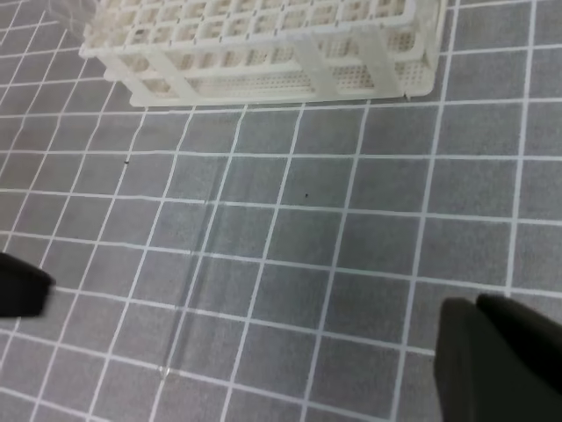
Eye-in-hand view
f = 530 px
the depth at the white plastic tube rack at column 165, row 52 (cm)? 36.4
